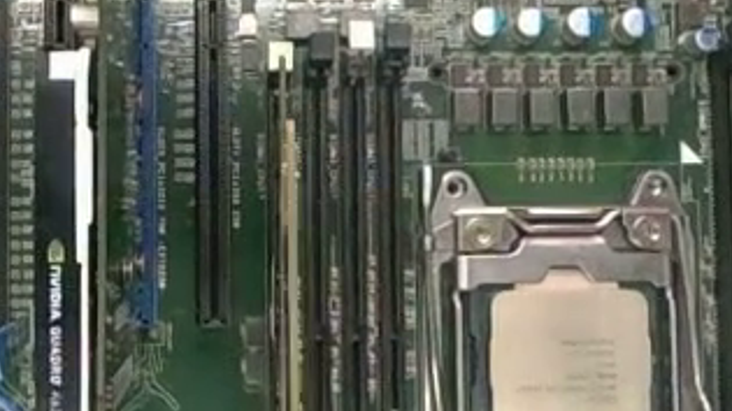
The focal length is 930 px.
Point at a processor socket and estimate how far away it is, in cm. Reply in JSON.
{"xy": [575, 361], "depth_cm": 24.5}
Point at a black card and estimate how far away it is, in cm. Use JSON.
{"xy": [68, 268], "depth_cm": 18.4}
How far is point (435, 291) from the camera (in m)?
0.251
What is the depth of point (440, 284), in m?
0.251
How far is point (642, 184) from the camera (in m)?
0.254
